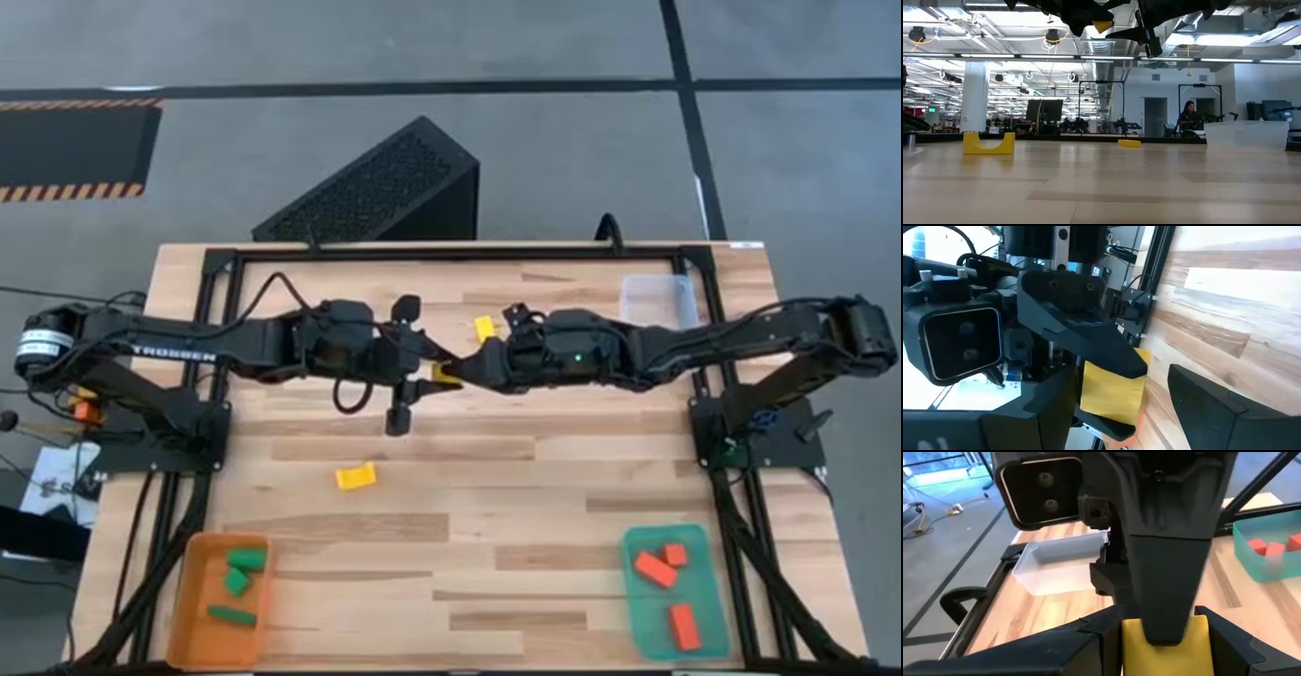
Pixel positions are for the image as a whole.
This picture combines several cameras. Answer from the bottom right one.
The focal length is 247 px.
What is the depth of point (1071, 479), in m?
0.139
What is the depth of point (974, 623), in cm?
47.0
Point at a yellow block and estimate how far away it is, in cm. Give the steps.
Position in the image: (1167, 664)
Edges: (1123, 666), (1212, 662)
Span in the image = sqrt((1212 - 1123)^2 + (666 - 662)^2) = 89 px
Actual span: about 2.9 cm
Distance from the camera = focal length * actual span / span in the image = 247 * 2.9 / 89 = 8.0 cm
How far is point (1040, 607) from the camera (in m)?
0.491
